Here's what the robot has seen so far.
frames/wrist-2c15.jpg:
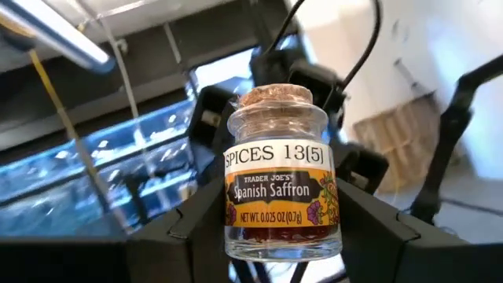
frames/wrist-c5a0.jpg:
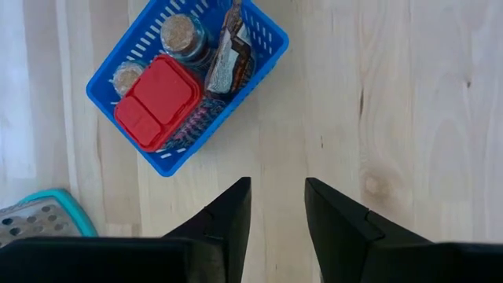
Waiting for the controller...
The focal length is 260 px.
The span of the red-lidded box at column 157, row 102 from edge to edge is 6.5 cm.
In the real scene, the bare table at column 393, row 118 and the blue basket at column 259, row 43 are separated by 14.1 cm, point to point.
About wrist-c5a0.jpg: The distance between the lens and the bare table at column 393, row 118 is 23.3 cm.
